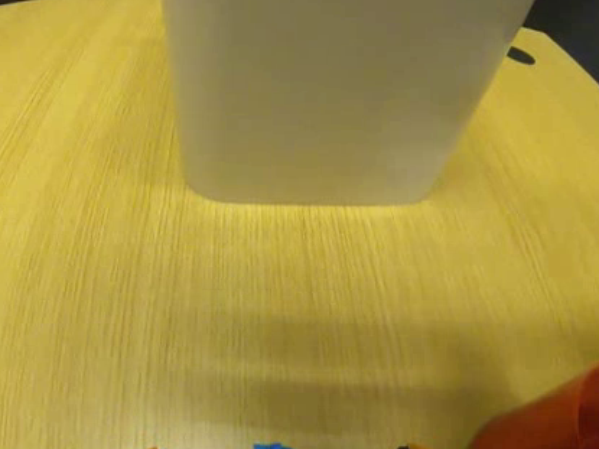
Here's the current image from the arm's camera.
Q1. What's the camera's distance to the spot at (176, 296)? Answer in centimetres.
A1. That's 21.4 centimetres.

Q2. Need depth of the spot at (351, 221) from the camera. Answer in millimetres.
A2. The depth is 259 millimetres.

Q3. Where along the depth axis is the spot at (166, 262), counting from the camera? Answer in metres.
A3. 0.227 metres, roughly.

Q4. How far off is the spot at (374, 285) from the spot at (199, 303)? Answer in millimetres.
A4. It comes to 88 millimetres.

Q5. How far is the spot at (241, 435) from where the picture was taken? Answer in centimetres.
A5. Approximately 17.1 centimetres.

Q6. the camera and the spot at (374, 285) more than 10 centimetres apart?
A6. yes

